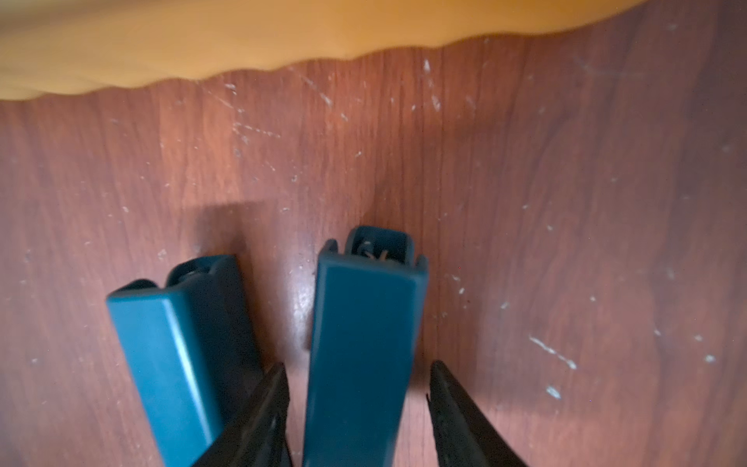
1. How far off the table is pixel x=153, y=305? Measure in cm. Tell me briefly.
It's 3.1 centimeters up.
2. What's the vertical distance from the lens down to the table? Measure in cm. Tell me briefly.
The camera is at 9.0 centimeters.
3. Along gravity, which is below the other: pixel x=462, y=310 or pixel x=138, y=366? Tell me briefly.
Pixel x=462, y=310 is lower.
